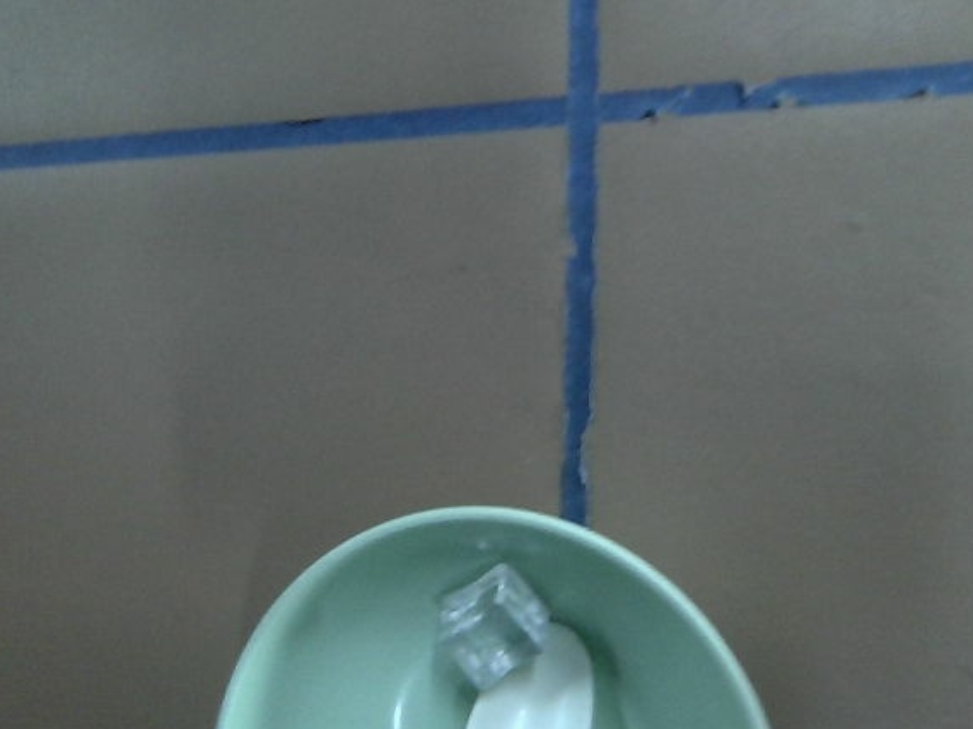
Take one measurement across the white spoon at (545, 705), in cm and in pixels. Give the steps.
True size ~ 3.3 cm
Edge pixels: (475, 705), (593, 705)
Size in the image = 593 - 475 = 118 px
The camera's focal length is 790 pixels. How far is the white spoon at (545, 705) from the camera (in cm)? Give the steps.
Depth = focal length * true size / size in the image = 790 * 3.3 / 118 = 22.1 cm
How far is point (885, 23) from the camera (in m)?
0.231
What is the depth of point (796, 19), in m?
0.236
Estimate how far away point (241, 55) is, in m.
0.275
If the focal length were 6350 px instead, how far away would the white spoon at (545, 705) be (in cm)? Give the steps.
Depth = focal length * true size / size in the image = 6350 * 3.3 / 118 = 177.6 cm
